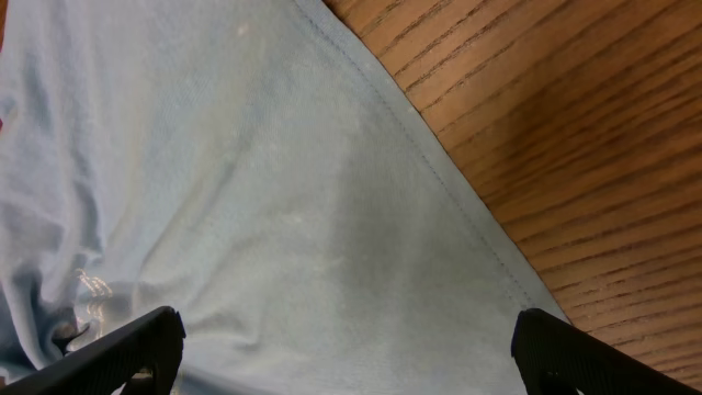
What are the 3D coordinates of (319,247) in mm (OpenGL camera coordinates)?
(-15, -27, -189)

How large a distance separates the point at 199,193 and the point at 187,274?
59 mm

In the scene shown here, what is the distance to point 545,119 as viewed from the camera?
0.138 m

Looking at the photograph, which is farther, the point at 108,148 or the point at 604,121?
the point at 108,148

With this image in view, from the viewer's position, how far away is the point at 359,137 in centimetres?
16.5

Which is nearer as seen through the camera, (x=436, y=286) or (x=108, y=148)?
(x=436, y=286)

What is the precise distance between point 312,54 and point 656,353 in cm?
19.6

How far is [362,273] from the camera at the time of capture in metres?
0.185

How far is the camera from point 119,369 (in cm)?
7.0

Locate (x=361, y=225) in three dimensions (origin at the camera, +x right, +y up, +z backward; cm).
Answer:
(0.7, -1.5, -17.7)

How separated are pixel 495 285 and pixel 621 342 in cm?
5.6

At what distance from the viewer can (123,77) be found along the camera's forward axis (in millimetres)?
202

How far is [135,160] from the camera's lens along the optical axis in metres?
0.217

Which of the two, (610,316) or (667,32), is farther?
(610,316)

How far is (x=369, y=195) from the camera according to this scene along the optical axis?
17.1cm

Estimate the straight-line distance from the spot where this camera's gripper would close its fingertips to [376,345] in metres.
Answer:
0.111

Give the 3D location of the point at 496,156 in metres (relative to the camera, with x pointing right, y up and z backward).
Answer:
(0.062, 0.017, -0.147)

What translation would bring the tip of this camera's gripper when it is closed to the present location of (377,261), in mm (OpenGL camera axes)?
(15, 2, -85)

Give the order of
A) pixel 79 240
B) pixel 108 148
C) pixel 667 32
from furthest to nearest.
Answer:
pixel 79 240 > pixel 108 148 > pixel 667 32

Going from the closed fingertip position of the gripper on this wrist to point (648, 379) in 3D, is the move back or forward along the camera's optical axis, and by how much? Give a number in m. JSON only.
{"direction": "back", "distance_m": 0.036}

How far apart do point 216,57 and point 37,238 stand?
0.227m

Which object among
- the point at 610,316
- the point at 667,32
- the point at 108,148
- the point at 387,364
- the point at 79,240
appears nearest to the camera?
the point at 667,32

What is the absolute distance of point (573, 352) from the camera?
72 millimetres

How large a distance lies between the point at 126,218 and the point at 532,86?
245 mm

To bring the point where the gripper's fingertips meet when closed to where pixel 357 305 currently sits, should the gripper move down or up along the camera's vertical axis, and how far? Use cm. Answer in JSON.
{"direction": "down", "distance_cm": 2.4}

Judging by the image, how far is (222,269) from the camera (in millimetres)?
217

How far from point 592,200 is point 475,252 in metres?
0.051
